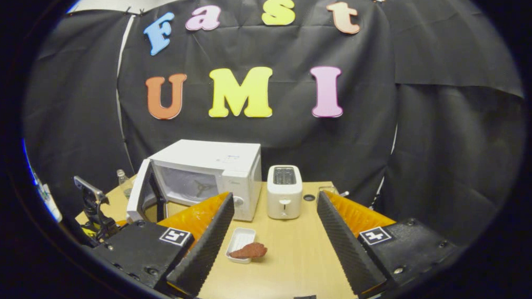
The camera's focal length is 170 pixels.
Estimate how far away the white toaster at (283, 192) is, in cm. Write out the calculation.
True span ≈ 12.2 cm
Edges: (266, 192), (302, 192)
Span in pixels = 302 − 266 = 36 px
Depth = focal length × true span / span in pixels = 170 × 12.2 / 36 = 57.6 cm
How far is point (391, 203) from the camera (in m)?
0.766
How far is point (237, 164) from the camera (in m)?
0.546
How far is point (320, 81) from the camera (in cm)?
82.6
